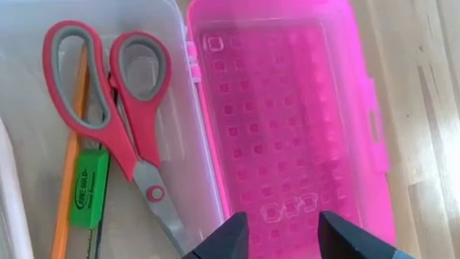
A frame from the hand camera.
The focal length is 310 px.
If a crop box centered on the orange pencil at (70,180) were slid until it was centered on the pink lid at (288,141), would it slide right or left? Right.
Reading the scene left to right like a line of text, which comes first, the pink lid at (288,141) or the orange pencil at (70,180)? The orange pencil.
